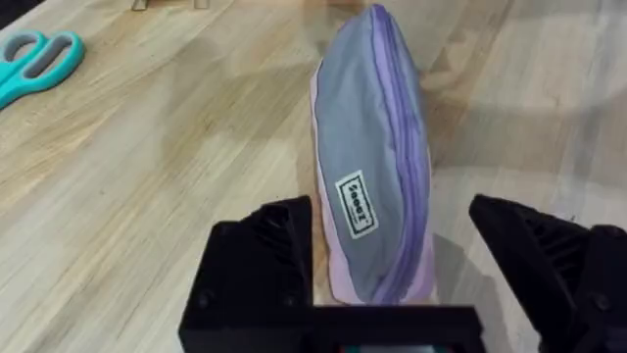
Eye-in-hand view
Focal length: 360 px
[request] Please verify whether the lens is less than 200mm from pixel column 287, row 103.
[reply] no
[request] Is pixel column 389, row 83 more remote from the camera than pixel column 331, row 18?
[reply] no
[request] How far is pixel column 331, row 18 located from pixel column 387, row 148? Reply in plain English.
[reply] ~245mm
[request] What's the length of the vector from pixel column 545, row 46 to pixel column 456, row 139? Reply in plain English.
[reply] Somewhere around 169mm.
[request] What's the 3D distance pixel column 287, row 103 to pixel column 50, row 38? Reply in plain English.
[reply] 245mm or so.
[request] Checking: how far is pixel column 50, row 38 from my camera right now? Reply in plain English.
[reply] Maybe 350mm.
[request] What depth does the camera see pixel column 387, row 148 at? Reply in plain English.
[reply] The depth is 204mm.
